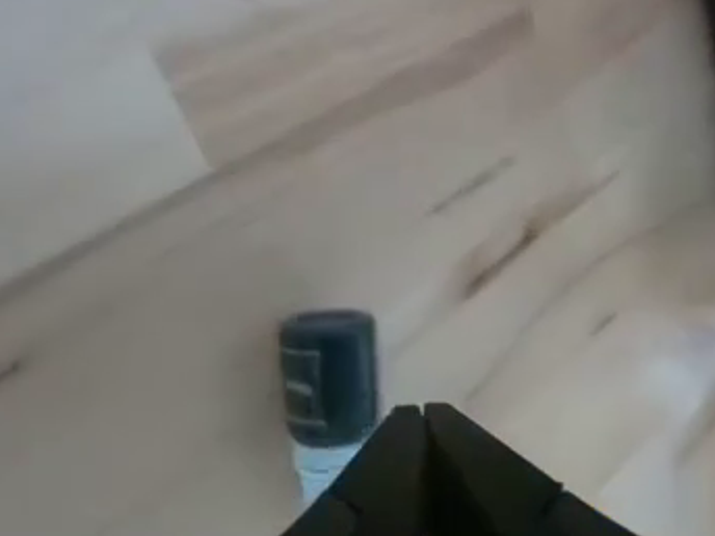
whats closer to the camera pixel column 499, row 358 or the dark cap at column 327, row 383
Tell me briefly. The dark cap at column 327, row 383 is closer to the camera.
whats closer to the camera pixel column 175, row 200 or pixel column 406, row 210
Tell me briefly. Pixel column 175, row 200 is closer to the camera.
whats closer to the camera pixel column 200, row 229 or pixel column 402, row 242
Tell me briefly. Pixel column 200, row 229 is closer to the camera.
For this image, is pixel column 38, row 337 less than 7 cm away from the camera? No.
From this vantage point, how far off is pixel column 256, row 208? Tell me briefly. Roughly 13.2 cm.
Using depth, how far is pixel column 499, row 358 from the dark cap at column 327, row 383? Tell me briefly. 5.8 cm
